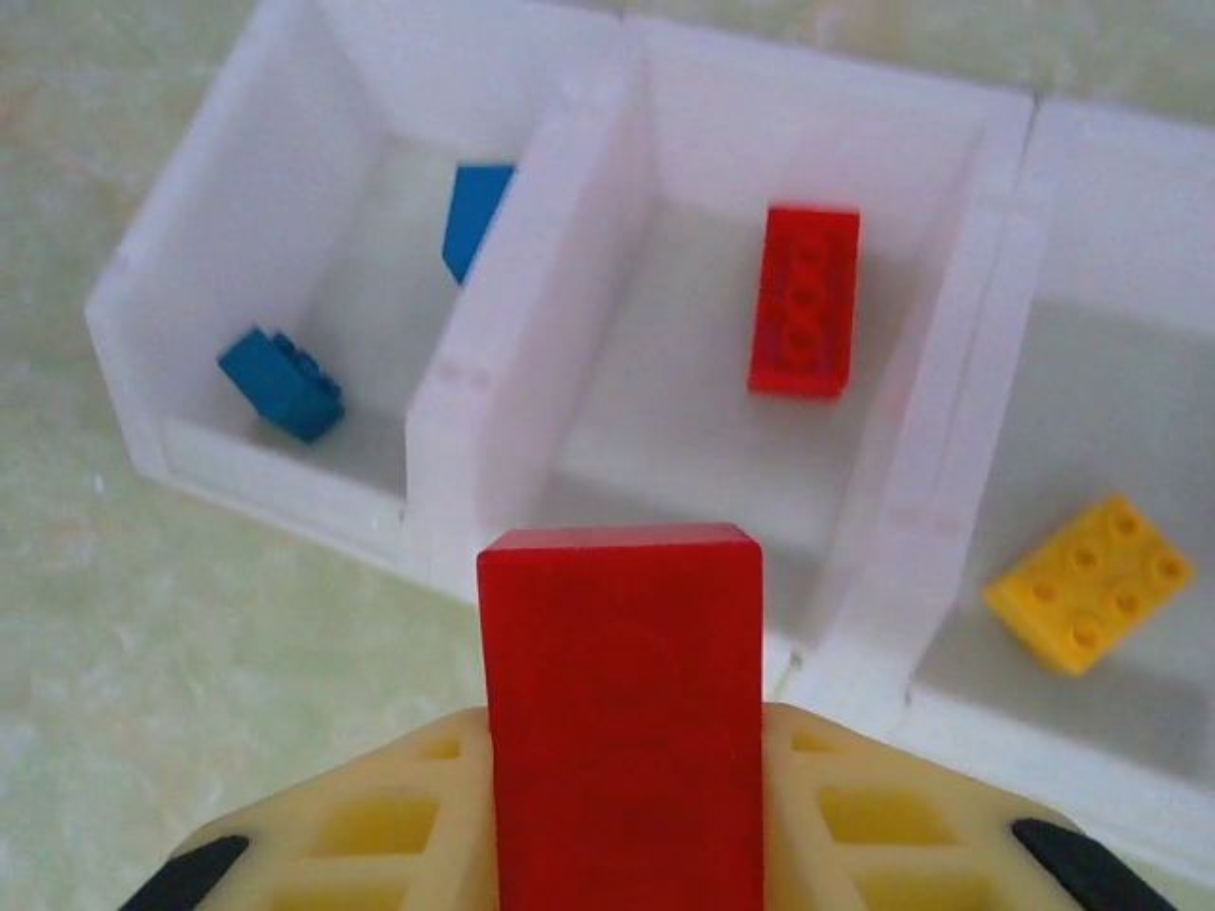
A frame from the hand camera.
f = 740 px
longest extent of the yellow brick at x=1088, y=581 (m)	0.051
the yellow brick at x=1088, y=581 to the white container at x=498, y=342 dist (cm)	18.5
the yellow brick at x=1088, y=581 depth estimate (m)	0.216
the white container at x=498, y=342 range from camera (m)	0.199
